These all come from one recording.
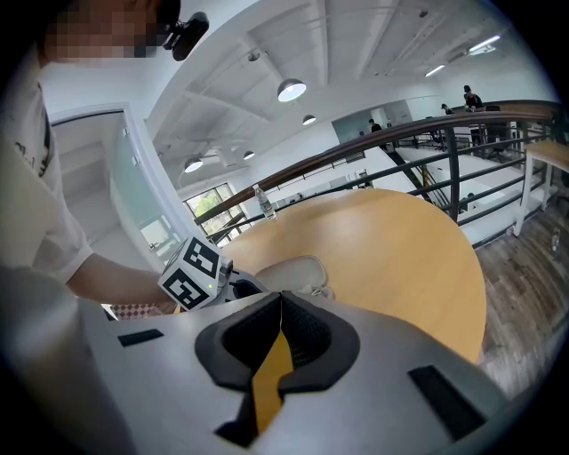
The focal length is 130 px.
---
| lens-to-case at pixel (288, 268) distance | 0.29m |
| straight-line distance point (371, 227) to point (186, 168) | 3.72m |
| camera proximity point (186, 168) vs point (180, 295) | Point (180, 295) |
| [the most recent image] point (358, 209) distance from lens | 0.47m |
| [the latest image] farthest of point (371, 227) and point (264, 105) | Point (264, 105) |
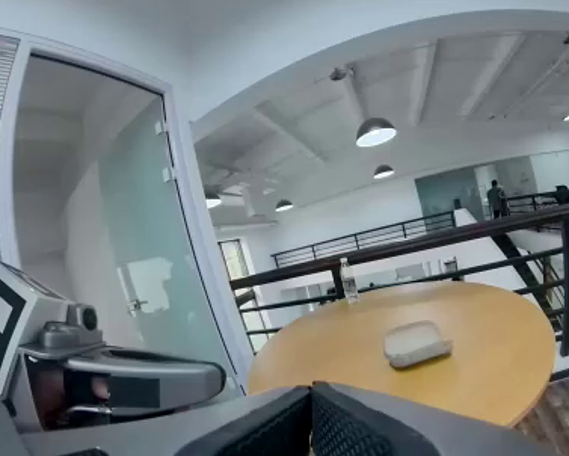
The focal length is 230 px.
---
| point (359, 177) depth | 6.26m |
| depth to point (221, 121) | 1.67m |
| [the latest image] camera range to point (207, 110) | 1.53m |
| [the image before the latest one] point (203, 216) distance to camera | 1.20m |
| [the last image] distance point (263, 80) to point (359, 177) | 5.40m |
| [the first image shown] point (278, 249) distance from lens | 0.47m |
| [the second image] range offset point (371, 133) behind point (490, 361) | 2.22m |
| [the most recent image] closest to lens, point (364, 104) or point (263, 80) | Point (263, 80) |
